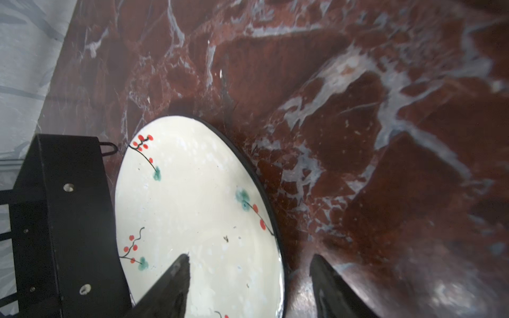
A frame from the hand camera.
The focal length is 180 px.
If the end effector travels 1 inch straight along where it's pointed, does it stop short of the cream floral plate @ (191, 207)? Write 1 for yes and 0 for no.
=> 1
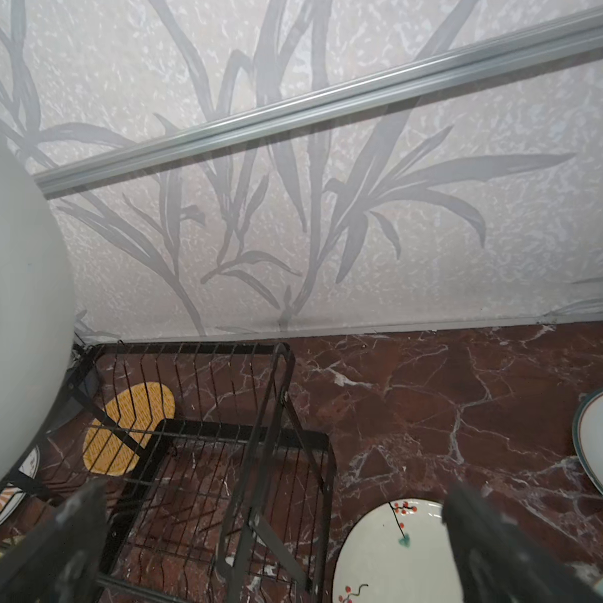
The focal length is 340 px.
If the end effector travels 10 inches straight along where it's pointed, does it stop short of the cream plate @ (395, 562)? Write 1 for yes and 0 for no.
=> 0
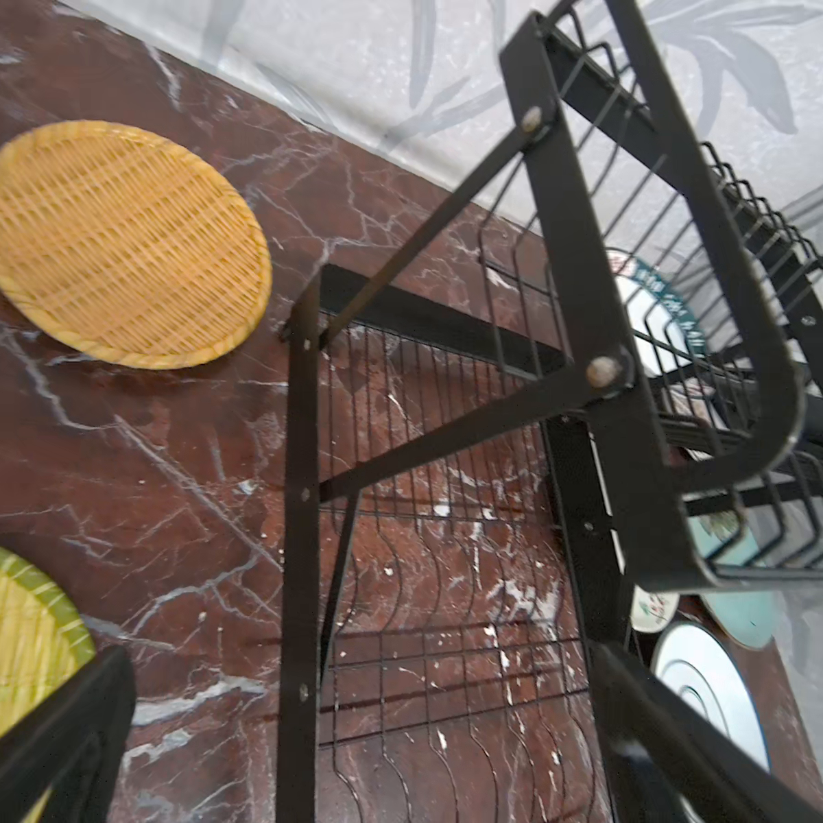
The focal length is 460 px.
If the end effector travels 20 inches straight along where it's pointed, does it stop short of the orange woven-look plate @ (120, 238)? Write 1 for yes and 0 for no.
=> 0
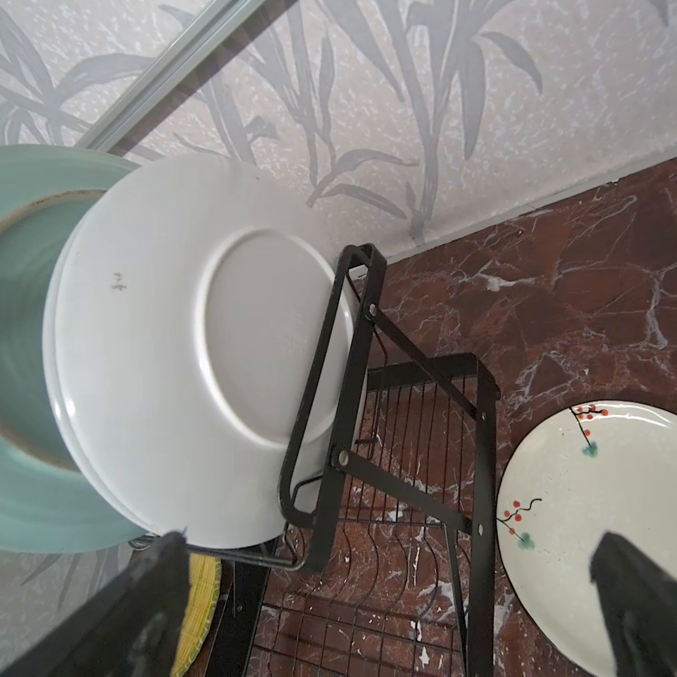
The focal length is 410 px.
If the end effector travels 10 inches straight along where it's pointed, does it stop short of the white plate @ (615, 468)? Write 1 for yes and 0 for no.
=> 0
